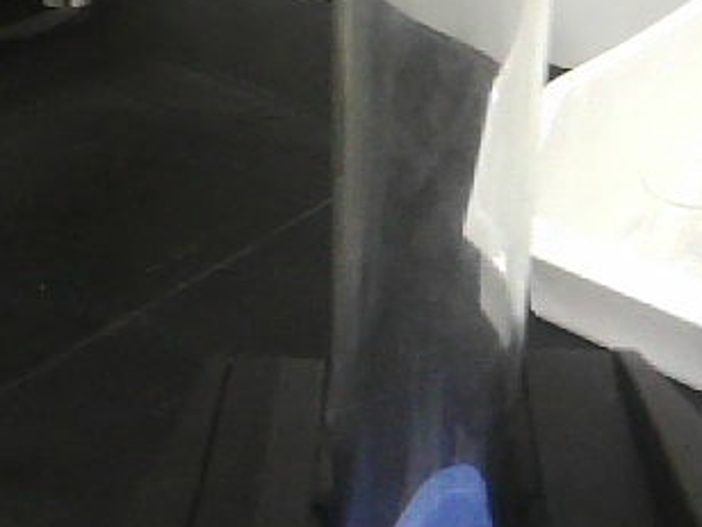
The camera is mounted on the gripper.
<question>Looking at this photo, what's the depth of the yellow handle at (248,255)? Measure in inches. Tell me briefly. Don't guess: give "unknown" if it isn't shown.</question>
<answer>unknown</answer>
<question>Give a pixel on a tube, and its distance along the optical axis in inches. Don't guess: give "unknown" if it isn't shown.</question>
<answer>(445,147), 3.6 inches</answer>
